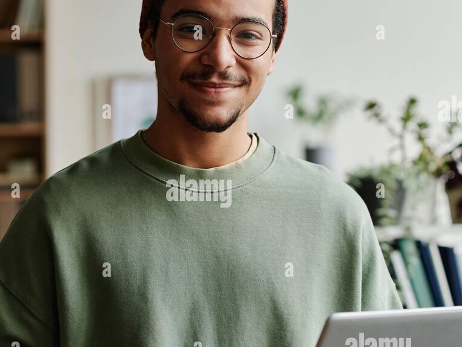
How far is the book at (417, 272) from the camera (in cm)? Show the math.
Endpoints: (404, 238), (429, 307)
Actual span ≈ 16.2 cm
Apparent span = √((429 - 404)² + (307 - 238)²) = 73 px
Focal length ≈ 880 px
Depth = focal length · actual span / apparent span = 880 · 16.2 / 73 = 195.3 cm
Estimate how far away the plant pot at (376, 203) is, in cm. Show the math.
Endpoints: (349, 185), (402, 185)
Actual span ≈ 13.6 cm
Apparent span = 402 - 349 = 53 px
Depth = focal length · actual span / apparent span = 880 · 13.6 / 53 = 225.8 cm
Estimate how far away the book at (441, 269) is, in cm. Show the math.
Endpoints: (431, 241), (449, 306)
Actual span ≈ 14.8 cm
Apparent span = √((449 - 431)² + (306 - 241)²) = 67 px
Depth = focal length · actual span / apparent span = 880 · 14.8 / 67 = 194.4 cm
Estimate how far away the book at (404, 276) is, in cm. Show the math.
Endpoints: (392, 249), (412, 309)
Actual span ≈ 13.9 cm
Apparent span = √((412 - 392)² + (309 - 249)²) = 63 px
Depth = focal length · actual span / apparent span = 880 · 13.9 / 63 = 194.2 cm
